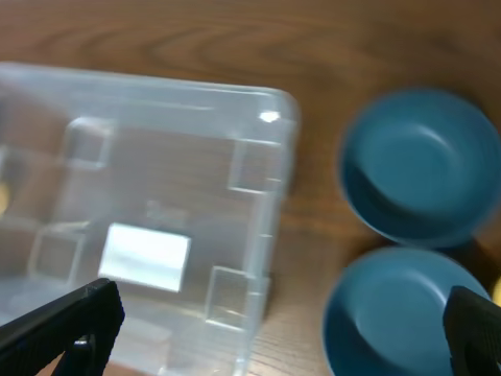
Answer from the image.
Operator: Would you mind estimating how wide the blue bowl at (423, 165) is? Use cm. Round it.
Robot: About 17 cm.
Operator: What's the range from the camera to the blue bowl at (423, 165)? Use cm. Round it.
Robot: Close to 41 cm.
